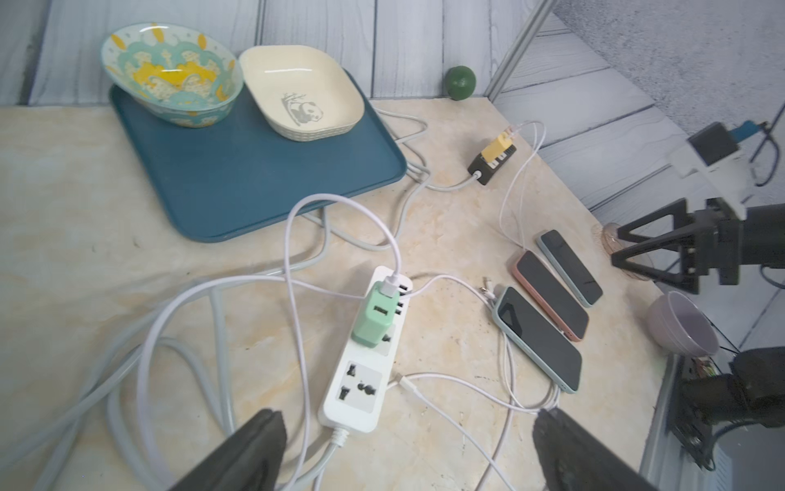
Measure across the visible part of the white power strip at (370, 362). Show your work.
True span ~ 4.8 cm
Edges: (341, 355), (391, 368)
Span in pixels = sqrt((391 - 341)**2 + (368 - 355)**2) = 52 px
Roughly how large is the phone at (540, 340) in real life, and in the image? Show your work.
True span ~ 14.9 cm
Edges: (499, 299), (579, 379)
Span in pixels = sqrt((579 - 499)**2 + (379 - 299)**2) = 113 px
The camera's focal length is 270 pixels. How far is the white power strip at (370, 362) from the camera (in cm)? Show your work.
Distance = focal length * true span / span in pixels = 270 * 4.8 / 52 = 24.9 cm
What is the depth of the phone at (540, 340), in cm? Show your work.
Distance = focal length * true span / span in pixels = 270 * 14.9 / 113 = 35.6 cm
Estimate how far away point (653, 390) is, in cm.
44.5
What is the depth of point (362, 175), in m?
0.384
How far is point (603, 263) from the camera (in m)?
0.572
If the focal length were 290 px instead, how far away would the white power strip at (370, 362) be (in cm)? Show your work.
Distance = focal length * true span / span in pixels = 290 * 4.8 / 52 = 26.8 cm
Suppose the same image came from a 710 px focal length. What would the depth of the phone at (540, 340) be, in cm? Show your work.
Distance = focal length * true span / span in pixels = 710 * 14.9 / 113 = 93.6 cm
